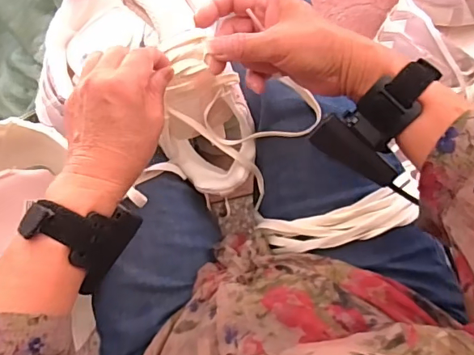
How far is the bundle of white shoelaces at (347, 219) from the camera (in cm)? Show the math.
Edges: (267, 241), (416, 205)
True size: about 14.3 cm
Apparent size = sqrt((416 - 267)^2 + (241 - 205)^2) = 153 px
Focal length: about 470 px
Distance = focal length * true size / apparent size = 470 * 14.3 / 153 = 43.9 cm
